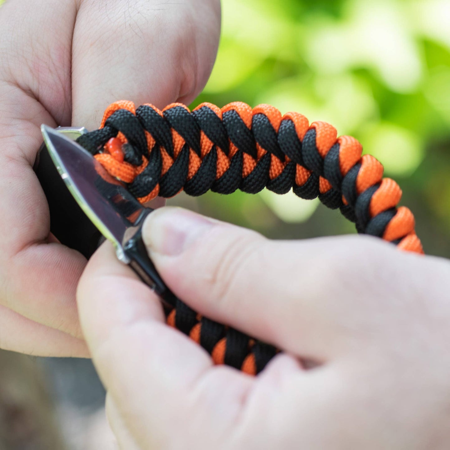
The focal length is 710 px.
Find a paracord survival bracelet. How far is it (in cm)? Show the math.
Location: (247, 168)
Edges: (82, 136), (419, 241)
Size in the image = sqrt((419 - 82)**2 + (241 - 136)**2) = 353 px
Physical size ~ 9.5 cm
Depth = focal length * physical size / size in the image = 710 * 9.5 / 353 = 19.1 cm
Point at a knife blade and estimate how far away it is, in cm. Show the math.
Location: (106, 207)
Edges: (43, 124), (174, 305)
Size in the image = sqrt((174 - 43)**2 + (305 - 124)**2) = 223 px
Physical size ~ 5.5 cm
Depth = focal length * physical size / size in the image = 710 * 5.5 / 223 = 17.5 cm
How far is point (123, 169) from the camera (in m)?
0.182
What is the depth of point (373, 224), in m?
0.182
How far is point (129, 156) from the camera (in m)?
0.186
